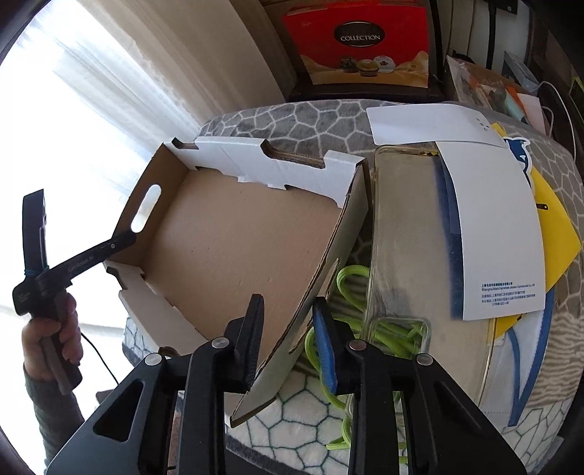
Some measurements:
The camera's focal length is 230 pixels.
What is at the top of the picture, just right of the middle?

It is a red box or package with the word "Collection" on a dark oval label.

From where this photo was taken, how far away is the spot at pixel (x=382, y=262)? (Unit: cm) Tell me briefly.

11.0 centimetres.

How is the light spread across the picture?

The upper left is very bright and washed out, while the rest is more evenly lit.

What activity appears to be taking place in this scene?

An open cardboard box seems to be being handled or folded with hand-held grippers.

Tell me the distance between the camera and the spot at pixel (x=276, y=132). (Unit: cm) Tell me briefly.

Somewhere near 24.8 centimetres.

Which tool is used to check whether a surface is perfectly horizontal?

A spirit level

